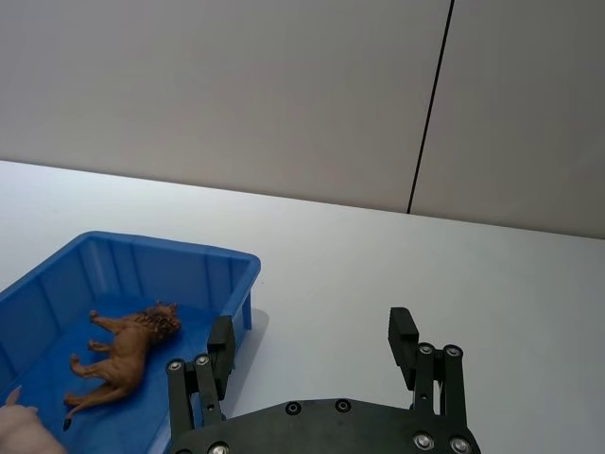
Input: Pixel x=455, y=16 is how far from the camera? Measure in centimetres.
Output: 45.1 centimetres
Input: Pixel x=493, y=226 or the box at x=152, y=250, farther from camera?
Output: Pixel x=493, y=226
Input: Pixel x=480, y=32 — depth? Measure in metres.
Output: 0.454 metres
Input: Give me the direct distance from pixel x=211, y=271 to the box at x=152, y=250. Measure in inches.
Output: 2.3 inches
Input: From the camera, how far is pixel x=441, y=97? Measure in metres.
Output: 0.499 metres
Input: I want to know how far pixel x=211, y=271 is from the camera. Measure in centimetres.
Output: 34.8 centimetres
